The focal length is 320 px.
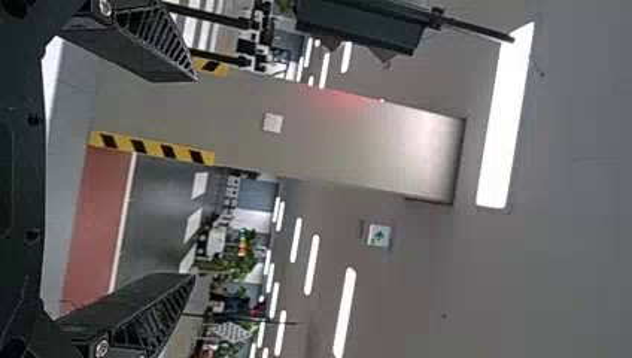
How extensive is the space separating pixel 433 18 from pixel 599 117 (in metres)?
0.959

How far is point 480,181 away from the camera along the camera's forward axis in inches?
88.83

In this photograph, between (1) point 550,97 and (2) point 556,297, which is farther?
(1) point 550,97

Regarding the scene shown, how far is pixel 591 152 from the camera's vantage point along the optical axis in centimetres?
159.4

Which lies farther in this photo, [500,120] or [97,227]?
[97,227]

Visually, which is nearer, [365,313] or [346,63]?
[365,313]

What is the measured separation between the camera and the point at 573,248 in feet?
5.282

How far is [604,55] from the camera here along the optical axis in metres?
1.603

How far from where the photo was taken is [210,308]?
21.942 ft

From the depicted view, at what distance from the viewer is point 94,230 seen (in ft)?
8.710

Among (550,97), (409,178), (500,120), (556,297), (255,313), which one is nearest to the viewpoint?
(556,297)

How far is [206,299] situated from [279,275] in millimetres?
1606

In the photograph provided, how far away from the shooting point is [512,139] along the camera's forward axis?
6.710ft

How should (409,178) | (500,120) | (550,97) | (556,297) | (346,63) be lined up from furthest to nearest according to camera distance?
(346,63)
(409,178)
(500,120)
(550,97)
(556,297)

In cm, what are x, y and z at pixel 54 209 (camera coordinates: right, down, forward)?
(-147.6, 18.2, 179.9)

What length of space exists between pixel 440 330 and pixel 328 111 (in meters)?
1.892

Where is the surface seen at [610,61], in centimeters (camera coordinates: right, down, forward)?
(144.2, -56.8, 157.3)

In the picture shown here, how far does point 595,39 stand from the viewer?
65.32 inches

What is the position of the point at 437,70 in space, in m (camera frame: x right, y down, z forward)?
(1.161, -1.025, 3.091)

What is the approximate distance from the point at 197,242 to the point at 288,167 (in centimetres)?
469.3

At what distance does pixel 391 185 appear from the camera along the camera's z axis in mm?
2438

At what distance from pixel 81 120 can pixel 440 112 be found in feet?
8.971

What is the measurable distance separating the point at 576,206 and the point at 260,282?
6.186 meters
